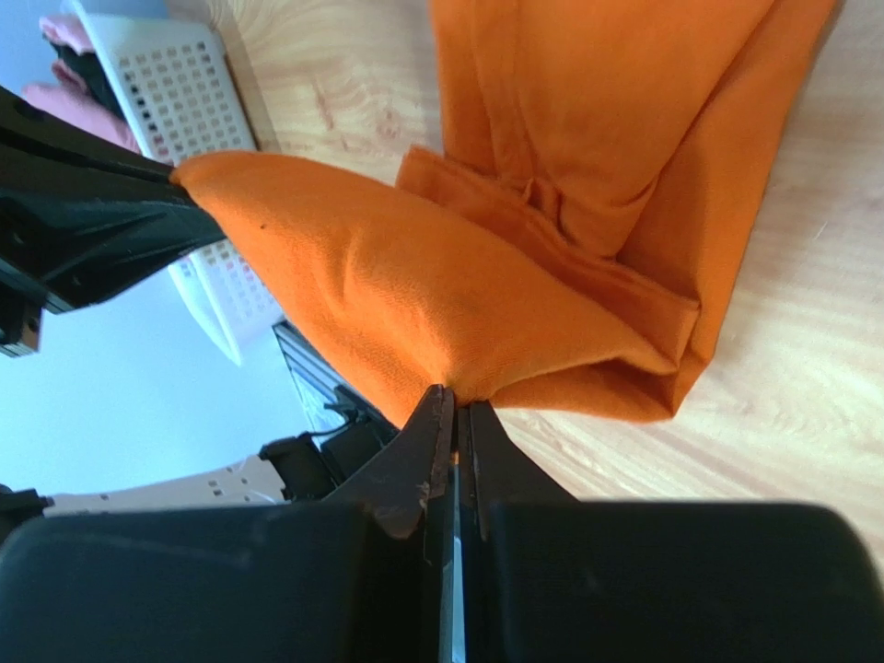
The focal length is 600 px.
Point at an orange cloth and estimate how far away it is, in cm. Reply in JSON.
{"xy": [516, 279], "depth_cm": 17.7}
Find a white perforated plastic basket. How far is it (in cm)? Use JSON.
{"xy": [163, 63], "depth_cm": 49.8}
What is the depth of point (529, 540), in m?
0.03
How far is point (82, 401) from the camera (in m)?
0.75
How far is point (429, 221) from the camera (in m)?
0.19
